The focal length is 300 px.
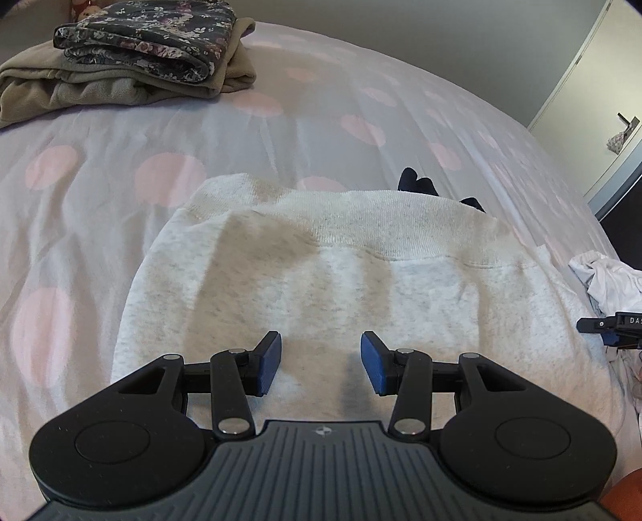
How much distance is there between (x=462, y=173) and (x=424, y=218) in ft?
0.86

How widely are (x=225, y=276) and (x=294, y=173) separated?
15.9cm

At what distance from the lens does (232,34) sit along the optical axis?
1.095 ft

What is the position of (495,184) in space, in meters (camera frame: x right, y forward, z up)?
(0.308, 0.466, 0.145)

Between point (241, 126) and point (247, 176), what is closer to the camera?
point (247, 176)

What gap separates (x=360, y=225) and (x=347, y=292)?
0.195 feet

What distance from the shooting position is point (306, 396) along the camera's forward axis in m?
0.15

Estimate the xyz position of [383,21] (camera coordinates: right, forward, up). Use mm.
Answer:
(325, 1235, 1364)

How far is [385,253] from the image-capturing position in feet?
0.75

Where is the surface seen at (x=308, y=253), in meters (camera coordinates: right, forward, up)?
(-0.012, 0.205, 0.008)

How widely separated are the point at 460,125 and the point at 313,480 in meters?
0.74

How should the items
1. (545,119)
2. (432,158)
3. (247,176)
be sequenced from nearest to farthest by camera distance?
(247,176)
(432,158)
(545,119)

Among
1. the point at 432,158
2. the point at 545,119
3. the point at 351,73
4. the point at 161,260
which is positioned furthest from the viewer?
the point at 545,119

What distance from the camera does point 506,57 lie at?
134.5 centimetres

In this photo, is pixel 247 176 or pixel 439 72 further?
pixel 439 72

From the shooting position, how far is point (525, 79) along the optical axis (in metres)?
1.46

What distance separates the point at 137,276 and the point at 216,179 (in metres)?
0.11

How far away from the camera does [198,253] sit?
0.16 meters

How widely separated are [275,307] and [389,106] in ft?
1.58

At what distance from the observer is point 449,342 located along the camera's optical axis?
0.19 m

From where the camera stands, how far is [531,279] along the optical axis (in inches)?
9.58

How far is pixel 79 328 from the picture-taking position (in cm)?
14.1

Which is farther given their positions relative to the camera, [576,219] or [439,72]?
[439,72]
